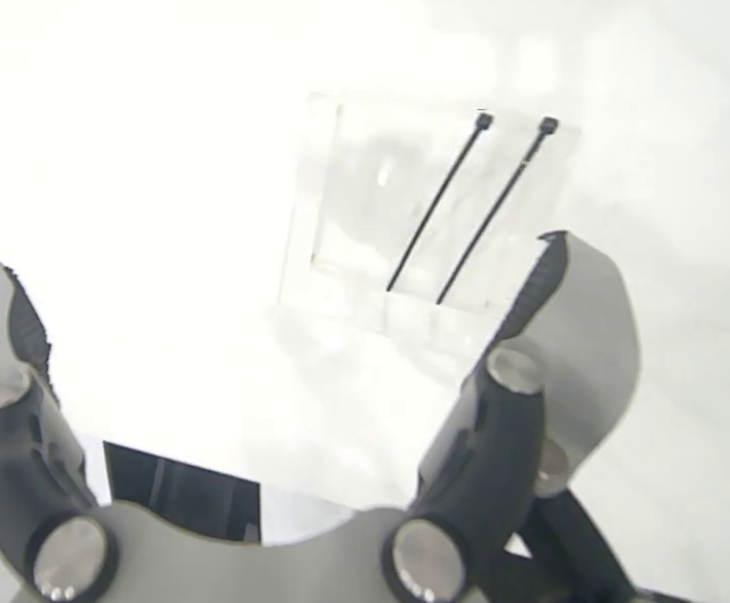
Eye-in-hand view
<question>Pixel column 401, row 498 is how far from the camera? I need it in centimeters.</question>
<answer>28.4</answer>
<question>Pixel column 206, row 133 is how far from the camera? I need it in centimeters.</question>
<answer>22.0</answer>
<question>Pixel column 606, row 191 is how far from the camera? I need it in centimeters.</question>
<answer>20.5</answer>
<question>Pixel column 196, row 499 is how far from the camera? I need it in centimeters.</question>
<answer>84.3</answer>
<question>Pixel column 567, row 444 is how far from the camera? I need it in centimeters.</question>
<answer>7.8</answer>
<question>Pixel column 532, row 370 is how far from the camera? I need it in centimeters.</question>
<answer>7.6</answer>
